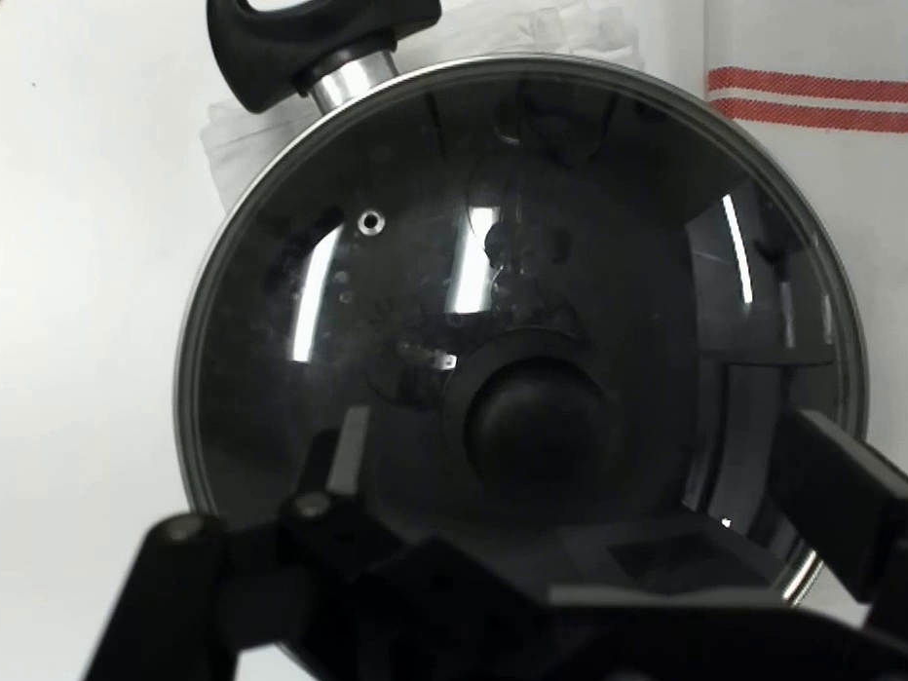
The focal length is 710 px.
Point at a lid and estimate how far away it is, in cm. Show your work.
Pixel: (521, 279)
Edges: (215, 247), (863, 395)
Apparent span = sqrt((863 - 215)^2 + (395 - 247)^2) = 665 px
True span ≈ 23.3 cm
Distance from the camera = focal length * true span / apparent span = 710 * 23.3 / 665 = 24.9 cm
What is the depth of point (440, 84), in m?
0.253
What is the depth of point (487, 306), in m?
0.246
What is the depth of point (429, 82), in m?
0.253
